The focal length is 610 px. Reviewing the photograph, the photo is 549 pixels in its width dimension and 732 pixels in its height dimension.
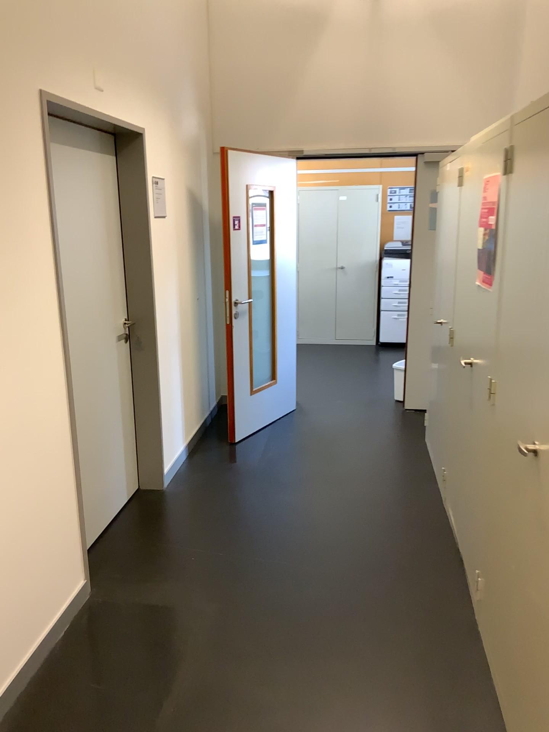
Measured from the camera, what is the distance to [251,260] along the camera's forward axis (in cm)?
429

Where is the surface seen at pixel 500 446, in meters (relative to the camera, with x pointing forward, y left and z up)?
(2.01, -0.75, -0.29)

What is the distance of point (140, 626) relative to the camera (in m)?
2.41

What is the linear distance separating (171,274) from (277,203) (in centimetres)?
123

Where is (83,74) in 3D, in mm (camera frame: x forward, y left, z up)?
(2490, 780, 1162)

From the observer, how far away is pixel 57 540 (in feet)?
7.76

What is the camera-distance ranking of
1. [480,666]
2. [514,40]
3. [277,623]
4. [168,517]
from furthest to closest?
1. [514,40]
2. [168,517]
3. [277,623]
4. [480,666]

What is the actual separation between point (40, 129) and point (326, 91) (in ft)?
9.92

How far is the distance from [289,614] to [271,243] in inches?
112

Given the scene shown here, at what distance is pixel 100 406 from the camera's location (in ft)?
10.2

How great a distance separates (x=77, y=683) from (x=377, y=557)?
1.41 m

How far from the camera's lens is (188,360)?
4602 millimetres

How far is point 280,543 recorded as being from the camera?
3.01 m

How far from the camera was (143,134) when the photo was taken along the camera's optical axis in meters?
3.16

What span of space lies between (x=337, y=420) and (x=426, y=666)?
2.67 metres

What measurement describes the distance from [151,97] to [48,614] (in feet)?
8.51

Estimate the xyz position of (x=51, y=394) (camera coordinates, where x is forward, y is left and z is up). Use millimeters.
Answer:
(2250, 821, -136)

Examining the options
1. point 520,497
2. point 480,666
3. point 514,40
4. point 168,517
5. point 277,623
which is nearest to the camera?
point 520,497

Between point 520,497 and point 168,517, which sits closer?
point 520,497

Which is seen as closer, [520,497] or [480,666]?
[520,497]

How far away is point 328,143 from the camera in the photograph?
4.61 m

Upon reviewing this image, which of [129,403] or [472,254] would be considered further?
[129,403]

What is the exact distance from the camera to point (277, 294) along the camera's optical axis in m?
4.71
